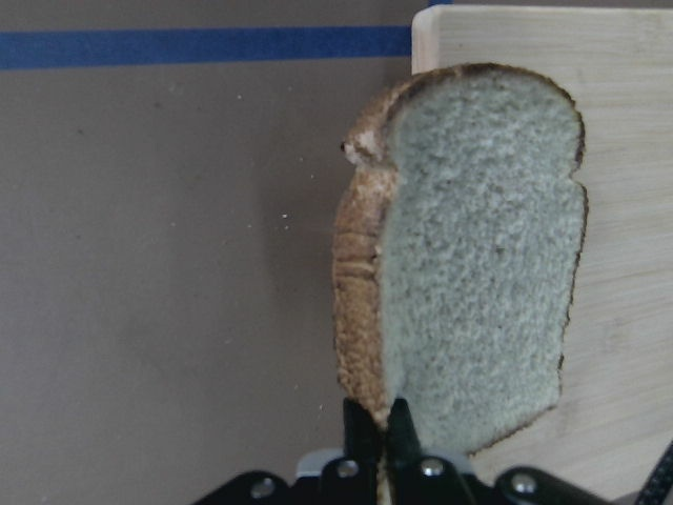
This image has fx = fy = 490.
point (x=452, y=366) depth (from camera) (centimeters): 16
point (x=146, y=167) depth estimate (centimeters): 16
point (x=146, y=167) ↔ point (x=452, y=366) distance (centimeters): 12
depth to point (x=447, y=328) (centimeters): 15
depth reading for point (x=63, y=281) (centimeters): 16
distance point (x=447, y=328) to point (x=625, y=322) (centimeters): 12
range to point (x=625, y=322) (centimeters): 23
